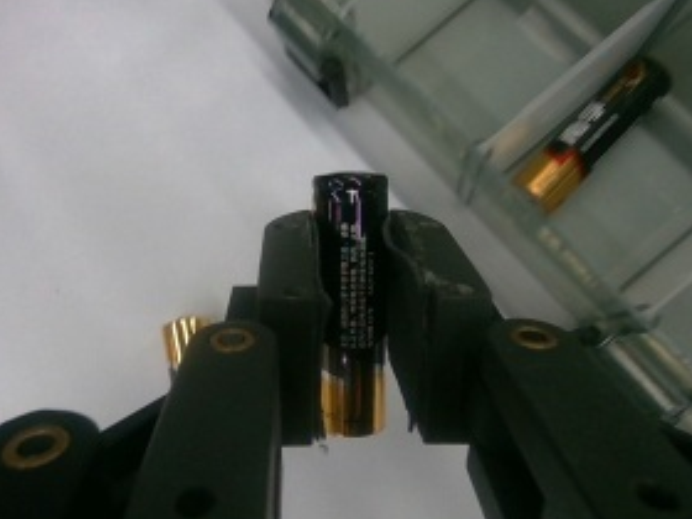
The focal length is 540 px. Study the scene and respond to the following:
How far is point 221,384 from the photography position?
0.210 ft

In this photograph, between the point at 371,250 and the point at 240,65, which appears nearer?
the point at 371,250

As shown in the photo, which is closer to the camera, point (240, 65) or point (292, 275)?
point (292, 275)

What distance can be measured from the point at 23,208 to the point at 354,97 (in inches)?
4.68

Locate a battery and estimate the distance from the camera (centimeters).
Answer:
(352, 297), 9.8 centimeters

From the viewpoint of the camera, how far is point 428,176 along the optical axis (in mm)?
164

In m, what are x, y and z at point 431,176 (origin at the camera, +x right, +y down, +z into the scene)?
(0.025, -0.025, 0.164)

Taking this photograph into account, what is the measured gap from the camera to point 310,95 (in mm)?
173

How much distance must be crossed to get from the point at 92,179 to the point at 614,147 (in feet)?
0.537

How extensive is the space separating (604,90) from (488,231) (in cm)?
4.8

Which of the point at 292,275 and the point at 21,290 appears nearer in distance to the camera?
the point at 292,275

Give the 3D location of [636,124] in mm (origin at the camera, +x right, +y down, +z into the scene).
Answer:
(83, -38, 159)

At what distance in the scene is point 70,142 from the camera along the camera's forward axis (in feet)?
0.592

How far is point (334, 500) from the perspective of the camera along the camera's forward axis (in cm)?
15.1

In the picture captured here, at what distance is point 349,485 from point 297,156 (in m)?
0.100

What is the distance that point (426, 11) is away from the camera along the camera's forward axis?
158 mm

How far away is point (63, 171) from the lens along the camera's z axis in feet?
0.586

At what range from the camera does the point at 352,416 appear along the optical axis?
99 millimetres
